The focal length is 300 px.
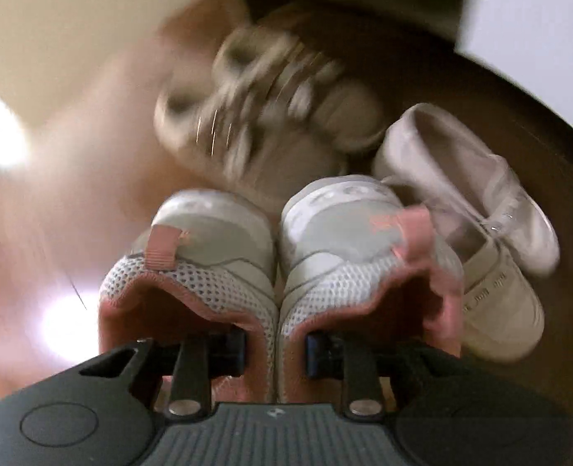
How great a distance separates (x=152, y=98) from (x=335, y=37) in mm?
336

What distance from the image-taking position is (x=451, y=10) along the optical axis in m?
0.241

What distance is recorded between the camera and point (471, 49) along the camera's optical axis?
0.217 m

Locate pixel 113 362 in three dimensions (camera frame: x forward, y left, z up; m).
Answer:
(0.072, 0.049, -0.036)

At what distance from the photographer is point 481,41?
20.1 centimetres

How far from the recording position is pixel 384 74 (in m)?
0.409

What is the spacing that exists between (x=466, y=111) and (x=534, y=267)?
0.803ft

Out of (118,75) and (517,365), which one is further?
(118,75)

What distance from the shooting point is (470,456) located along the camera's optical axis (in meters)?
0.037

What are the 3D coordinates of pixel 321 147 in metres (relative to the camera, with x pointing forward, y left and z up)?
(0.319, -0.037, 0.090)

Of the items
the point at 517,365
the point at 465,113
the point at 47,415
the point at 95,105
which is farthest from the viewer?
the point at 95,105

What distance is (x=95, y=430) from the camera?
4.0 cm

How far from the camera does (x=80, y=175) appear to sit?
452 mm

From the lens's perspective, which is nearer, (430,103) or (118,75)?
(430,103)

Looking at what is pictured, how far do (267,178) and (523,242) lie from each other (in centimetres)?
26.4

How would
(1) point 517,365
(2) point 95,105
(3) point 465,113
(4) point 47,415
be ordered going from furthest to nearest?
(2) point 95,105 → (3) point 465,113 → (1) point 517,365 → (4) point 47,415

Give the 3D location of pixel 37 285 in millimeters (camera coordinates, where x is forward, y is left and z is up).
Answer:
(393, 416, -85)

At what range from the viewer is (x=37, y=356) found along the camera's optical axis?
349 millimetres

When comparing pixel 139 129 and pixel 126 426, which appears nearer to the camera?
pixel 126 426

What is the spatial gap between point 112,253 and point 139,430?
0.400m

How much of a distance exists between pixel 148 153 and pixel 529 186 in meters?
0.545

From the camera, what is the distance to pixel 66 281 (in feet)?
1.253

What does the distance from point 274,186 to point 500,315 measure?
251 millimetres
